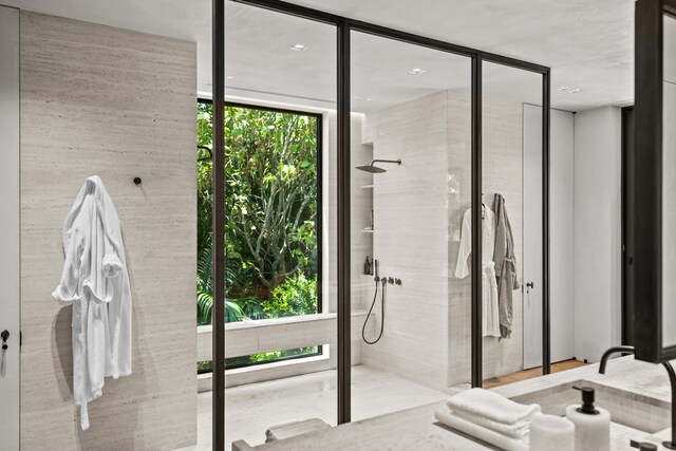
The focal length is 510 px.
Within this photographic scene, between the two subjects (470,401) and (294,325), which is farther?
(294,325)

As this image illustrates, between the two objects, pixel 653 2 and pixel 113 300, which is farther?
pixel 113 300

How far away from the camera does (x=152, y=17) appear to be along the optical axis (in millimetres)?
2688

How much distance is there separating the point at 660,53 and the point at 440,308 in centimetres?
269

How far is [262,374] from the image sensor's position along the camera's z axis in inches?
108

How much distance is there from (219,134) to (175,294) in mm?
1022

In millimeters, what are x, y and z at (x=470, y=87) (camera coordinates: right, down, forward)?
(914, -954, 3490)

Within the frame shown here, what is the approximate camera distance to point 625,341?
505 centimetres

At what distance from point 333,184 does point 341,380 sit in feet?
3.71

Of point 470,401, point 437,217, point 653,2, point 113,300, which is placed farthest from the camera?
point 437,217

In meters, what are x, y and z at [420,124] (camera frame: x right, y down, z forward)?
(0.52, -0.63, 3.16)

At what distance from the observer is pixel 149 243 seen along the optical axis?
291 centimetres

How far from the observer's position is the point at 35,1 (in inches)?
97.5

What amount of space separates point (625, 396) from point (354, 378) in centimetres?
165

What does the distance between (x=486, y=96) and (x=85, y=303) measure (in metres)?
2.86

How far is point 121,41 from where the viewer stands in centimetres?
284

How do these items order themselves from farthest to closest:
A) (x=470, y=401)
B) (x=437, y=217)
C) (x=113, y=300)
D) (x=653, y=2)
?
(x=437, y=217) → (x=113, y=300) → (x=470, y=401) → (x=653, y=2)

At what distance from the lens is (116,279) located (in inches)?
107

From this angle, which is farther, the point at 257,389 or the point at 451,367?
the point at 451,367

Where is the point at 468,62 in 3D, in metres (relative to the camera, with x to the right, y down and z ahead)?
(0.90, -1.12, 3.48)

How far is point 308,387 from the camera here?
285 cm

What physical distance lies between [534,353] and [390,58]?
2.40 metres

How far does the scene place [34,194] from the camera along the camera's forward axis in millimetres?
2625
